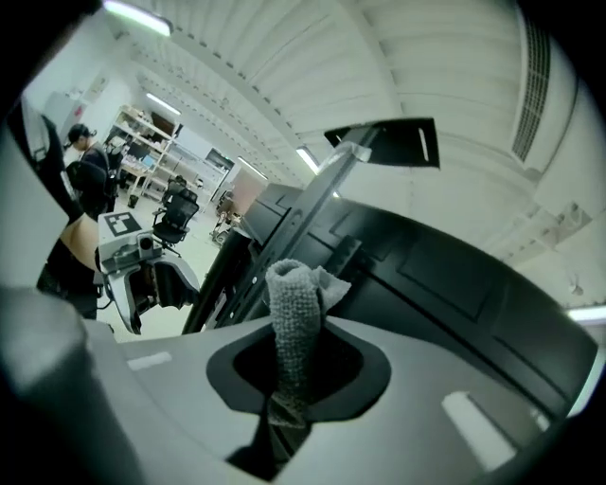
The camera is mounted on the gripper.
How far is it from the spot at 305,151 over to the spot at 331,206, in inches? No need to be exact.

68 inches

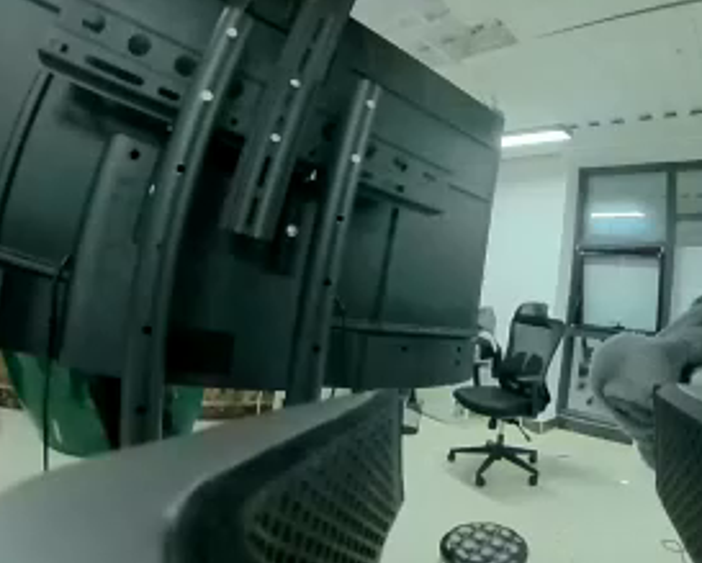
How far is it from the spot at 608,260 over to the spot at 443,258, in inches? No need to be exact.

129 inches

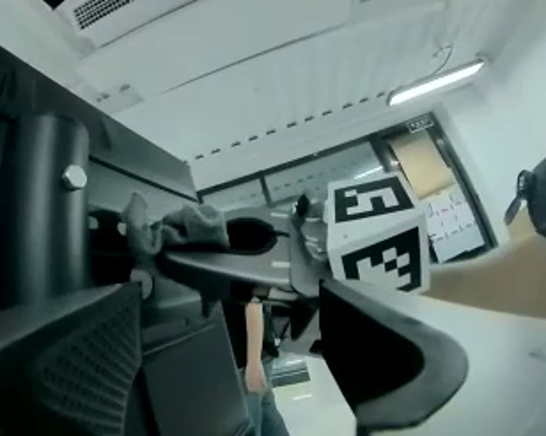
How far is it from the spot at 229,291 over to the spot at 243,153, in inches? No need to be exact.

132 inches

